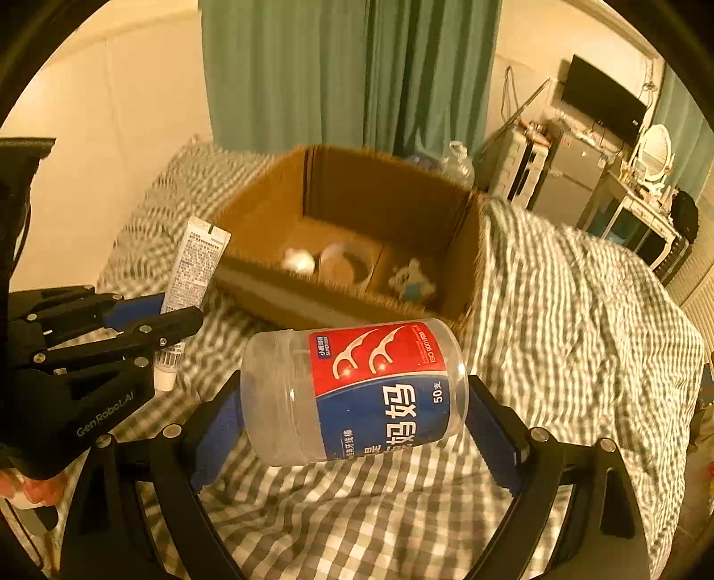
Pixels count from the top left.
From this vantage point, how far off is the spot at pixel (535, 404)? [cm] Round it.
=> 29 cm
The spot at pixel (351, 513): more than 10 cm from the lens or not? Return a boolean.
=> true
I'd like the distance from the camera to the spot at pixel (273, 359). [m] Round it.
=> 0.09 m
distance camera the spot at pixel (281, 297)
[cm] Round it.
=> 27 cm
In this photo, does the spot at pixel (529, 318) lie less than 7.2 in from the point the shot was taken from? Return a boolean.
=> false
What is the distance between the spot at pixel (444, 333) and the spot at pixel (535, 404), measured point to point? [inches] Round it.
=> 12 in
